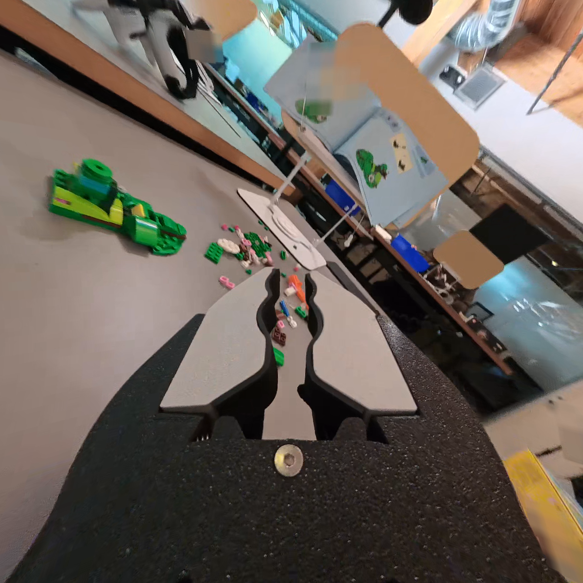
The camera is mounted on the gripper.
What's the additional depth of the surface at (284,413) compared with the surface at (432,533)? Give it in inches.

6.0 in.

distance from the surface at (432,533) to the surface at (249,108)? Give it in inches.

104.5 in.

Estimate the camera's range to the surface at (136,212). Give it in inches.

8.2 in.

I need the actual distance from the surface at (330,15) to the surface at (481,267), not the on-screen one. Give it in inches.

182.7 in.

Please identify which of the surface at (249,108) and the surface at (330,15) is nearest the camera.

The surface at (249,108).

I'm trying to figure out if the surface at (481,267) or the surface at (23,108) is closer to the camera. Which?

The surface at (23,108).

